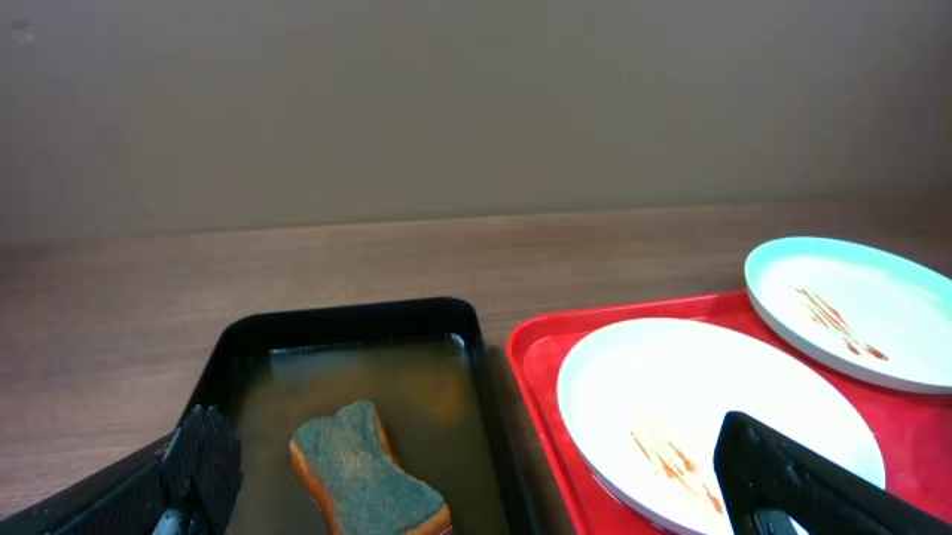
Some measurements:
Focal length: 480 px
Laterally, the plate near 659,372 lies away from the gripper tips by 13 cm right.
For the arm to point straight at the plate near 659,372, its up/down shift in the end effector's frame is 15 cm down.
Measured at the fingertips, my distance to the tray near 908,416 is 37 cm.
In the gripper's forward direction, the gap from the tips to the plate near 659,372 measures 21 cm.
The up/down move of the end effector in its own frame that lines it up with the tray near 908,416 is 16 cm down.
